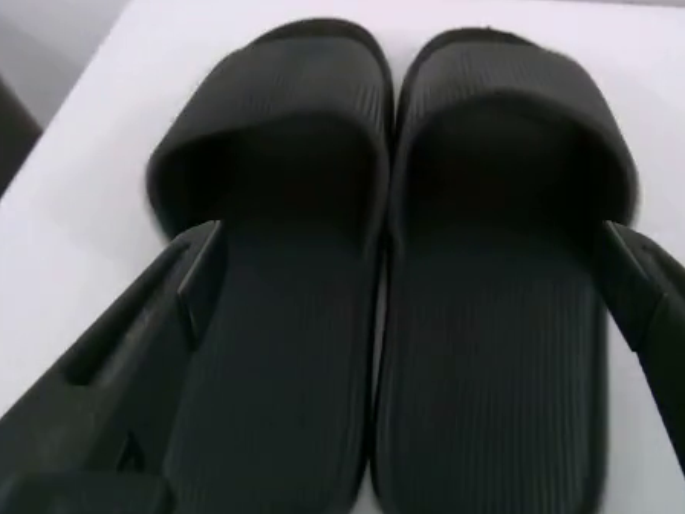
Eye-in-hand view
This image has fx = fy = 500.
Prompt: How far is the spot at pixel x=589, y=360 from where the picture was taken? Give it in cm.
Response: around 19.0 cm

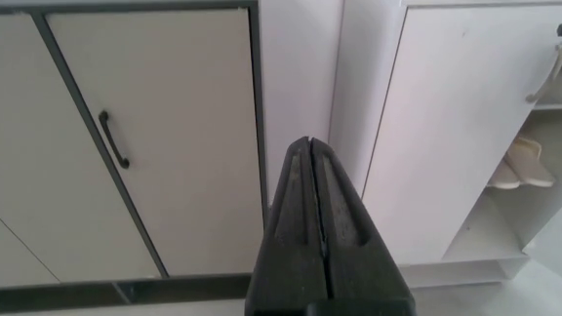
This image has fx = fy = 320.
Prompt: How far is the spot at pixel x=179, y=295 from where the picture was taken? Give it in cm.
Response: around 93.0 cm

